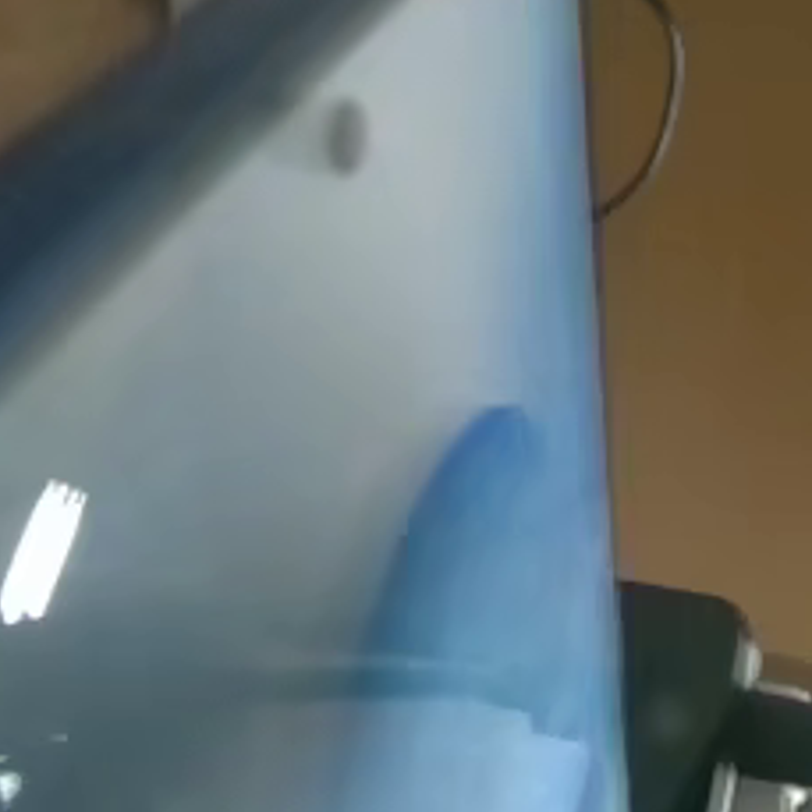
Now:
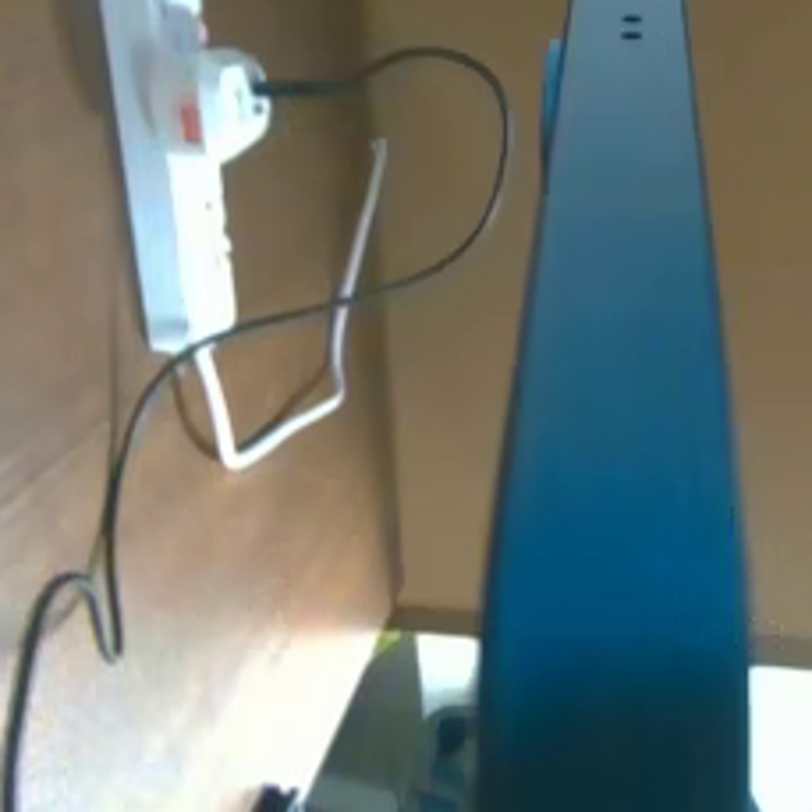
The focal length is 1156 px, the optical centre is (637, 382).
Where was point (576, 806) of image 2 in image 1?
moved
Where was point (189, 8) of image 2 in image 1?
out of view
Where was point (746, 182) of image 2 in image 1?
out of view
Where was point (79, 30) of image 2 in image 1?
out of view
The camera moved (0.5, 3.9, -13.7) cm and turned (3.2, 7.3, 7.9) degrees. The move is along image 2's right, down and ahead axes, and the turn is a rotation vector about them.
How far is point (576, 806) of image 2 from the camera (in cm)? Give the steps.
Same point in image 1: it moved, so can't triangulate
Estimated depth ≈ 6.7 cm
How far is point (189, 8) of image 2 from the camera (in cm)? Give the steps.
Same point in image 1: out of view, so can't triangulate
Estimated depth ≈ 55.9 cm
